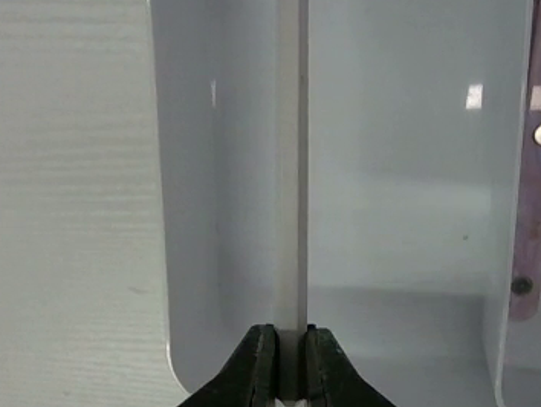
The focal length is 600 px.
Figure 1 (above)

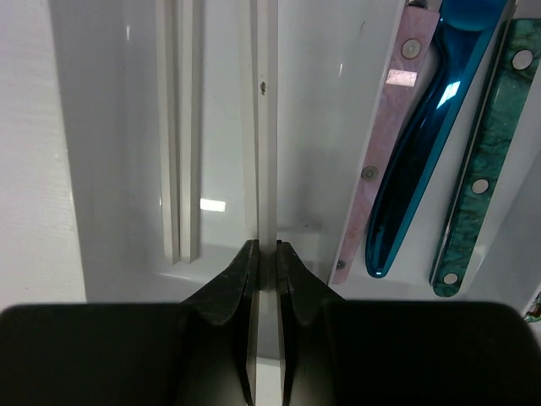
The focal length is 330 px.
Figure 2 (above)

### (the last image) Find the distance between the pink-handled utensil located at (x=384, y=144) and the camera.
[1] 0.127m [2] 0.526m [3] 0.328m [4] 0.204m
[1] 0.127m

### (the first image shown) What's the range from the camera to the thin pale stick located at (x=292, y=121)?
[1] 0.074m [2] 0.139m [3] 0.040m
[2] 0.139m

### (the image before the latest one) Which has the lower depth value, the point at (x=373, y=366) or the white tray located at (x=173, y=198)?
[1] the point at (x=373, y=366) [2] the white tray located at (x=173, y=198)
[2] the white tray located at (x=173, y=198)

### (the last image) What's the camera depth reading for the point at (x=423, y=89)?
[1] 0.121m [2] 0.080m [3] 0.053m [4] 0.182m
[1] 0.121m

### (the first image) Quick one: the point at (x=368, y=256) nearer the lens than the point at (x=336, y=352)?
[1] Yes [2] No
[2] No

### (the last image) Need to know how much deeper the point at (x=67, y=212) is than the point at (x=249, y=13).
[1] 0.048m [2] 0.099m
[1] 0.048m

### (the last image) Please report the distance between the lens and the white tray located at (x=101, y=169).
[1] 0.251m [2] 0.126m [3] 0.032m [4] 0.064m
[2] 0.126m

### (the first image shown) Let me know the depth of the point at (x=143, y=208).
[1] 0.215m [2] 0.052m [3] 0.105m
[1] 0.215m

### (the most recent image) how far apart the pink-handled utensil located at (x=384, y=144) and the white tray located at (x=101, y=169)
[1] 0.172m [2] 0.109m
[2] 0.109m

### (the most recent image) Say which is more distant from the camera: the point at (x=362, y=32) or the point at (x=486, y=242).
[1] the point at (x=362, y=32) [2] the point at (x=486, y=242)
[2] the point at (x=486, y=242)

